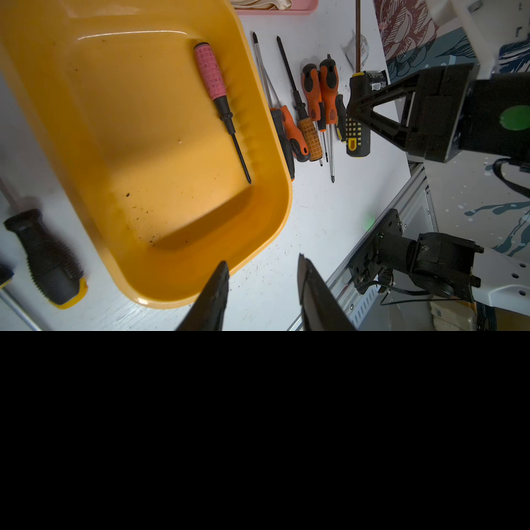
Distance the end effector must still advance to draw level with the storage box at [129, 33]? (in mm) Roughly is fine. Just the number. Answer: 151
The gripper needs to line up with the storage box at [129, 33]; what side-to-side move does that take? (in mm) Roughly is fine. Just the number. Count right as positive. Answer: -131
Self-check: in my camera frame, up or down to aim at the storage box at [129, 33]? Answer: up
